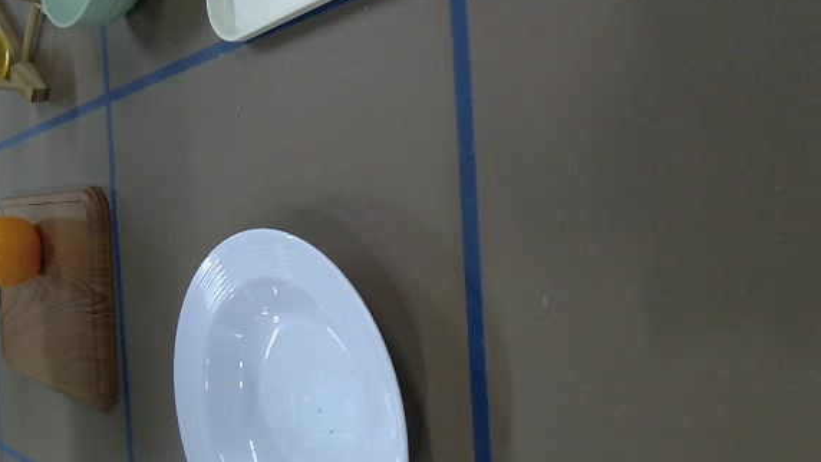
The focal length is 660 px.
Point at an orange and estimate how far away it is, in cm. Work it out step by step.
Position in the image: (6, 241)
Edge pixels: (7, 217), (7, 284)
Size in the image = 284 - 217 = 67 px
True size ≈ 7.1 cm
Distance from the camera = focal length × true size / size in the image = 660 × 7.1 / 67 = 69.9 cm
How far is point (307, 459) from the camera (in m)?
0.417
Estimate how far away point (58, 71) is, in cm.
68.9
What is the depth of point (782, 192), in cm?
23.5
